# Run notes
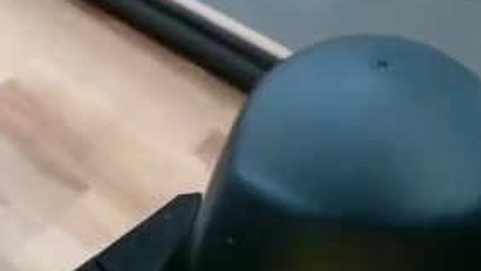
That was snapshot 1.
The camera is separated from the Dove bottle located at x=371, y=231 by 61 millimetres.
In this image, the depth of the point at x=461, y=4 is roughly 1692 millimetres.
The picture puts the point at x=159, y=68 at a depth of 328 millimetres.
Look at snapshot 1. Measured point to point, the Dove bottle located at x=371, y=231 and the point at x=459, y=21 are 1745 millimetres apart.
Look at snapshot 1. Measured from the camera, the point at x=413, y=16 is 1659 millimetres away.
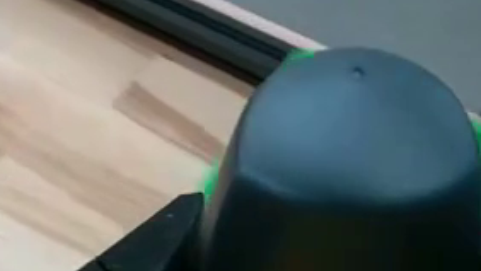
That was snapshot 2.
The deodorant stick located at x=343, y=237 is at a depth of 65 millimetres.
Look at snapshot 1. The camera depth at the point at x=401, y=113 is 67 millimetres.
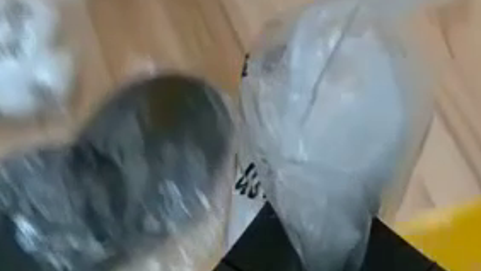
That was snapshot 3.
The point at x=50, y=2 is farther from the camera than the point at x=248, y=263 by 267 millimetres.
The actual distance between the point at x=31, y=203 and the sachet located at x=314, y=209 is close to 216 millimetres.
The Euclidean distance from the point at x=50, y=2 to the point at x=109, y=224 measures 152 millimetres.
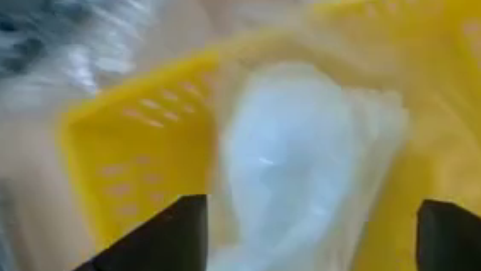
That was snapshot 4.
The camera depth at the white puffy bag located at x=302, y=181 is 156 millimetres.
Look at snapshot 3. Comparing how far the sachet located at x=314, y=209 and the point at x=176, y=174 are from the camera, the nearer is the sachet located at x=314, y=209.
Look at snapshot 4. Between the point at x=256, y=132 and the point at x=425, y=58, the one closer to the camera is the point at x=256, y=132.
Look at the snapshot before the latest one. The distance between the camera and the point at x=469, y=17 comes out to 302 millimetres.
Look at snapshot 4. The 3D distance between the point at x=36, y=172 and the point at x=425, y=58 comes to 161 millimetres.
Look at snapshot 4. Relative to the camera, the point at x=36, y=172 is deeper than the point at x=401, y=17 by 54 millimetres.
